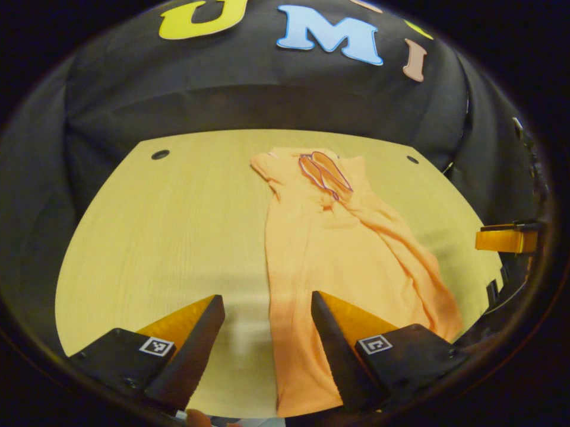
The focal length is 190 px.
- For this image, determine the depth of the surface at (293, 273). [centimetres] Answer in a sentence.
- The surface at (293, 273) lies at roughly 22.4cm from the camera.
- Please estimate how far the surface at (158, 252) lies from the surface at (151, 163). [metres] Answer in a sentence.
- The surface at (158, 252) and the surface at (151, 163) sit about 0.353m from each other.
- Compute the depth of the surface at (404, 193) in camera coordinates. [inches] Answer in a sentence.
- Measured from the camera, the surface at (404, 193) is 16.3in away.
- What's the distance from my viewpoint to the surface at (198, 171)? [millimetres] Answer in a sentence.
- Looking through the camera, the surface at (198, 171) is about 403mm away.
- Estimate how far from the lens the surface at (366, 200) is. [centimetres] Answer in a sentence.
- Looking through the camera, the surface at (366, 200) is about 36.1cm away.
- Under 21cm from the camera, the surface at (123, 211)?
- no
